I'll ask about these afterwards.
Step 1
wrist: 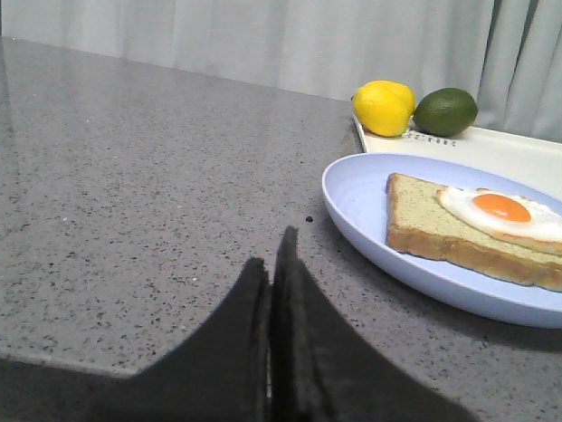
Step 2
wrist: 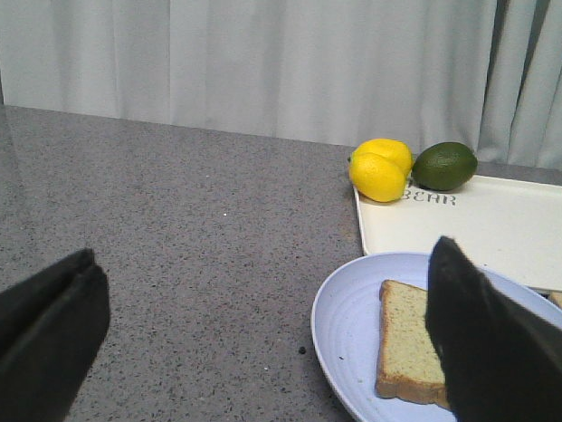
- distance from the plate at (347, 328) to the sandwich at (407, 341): 5.2 centimetres
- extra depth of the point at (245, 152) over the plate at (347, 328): 32.2 centimetres
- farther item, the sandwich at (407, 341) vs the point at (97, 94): The point at (97, 94)
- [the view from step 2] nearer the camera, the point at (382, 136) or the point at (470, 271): The point at (470, 271)
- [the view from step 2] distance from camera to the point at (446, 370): 9.4 centimetres
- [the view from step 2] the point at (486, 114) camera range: 72.8 centimetres
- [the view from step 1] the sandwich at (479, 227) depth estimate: 31.4 centimetres
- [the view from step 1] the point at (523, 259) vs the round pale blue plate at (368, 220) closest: The point at (523, 259)
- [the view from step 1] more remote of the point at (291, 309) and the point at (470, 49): The point at (470, 49)
